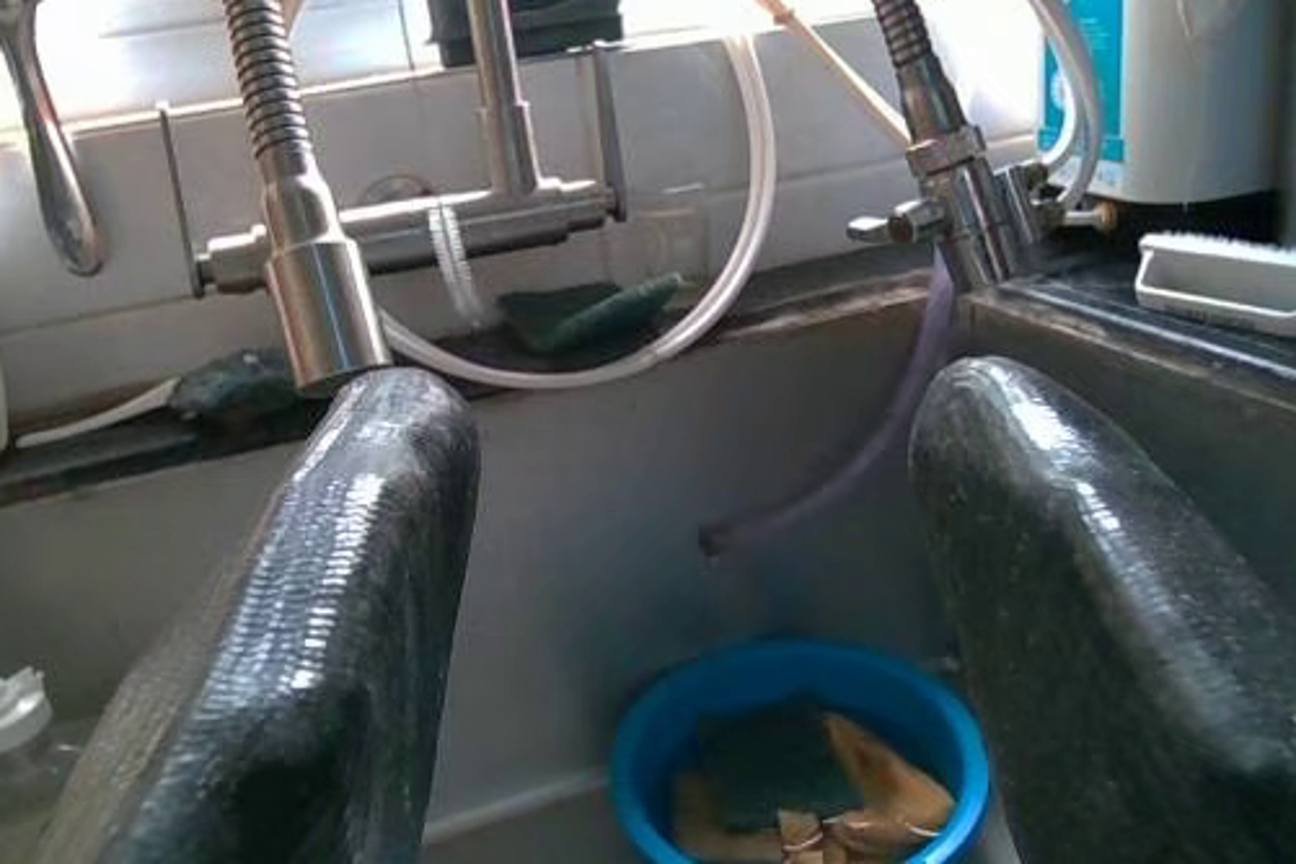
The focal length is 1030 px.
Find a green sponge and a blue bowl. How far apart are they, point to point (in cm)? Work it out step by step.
Green sponge: at (554, 322), depth ≈ 46.9 cm
Blue bowl: at (883, 691), depth ≈ 48.3 cm
Gap across the image ≈ 23.3 cm
Depth gap = 48.3 − 46.9 = 1.4 cm
Distance = √(gap across the image² + depth gap²) = √(23.3² + 1.4²) = 23.3 cm
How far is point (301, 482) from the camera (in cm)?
7.5
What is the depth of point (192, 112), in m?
0.45
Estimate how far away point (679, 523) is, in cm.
49.4
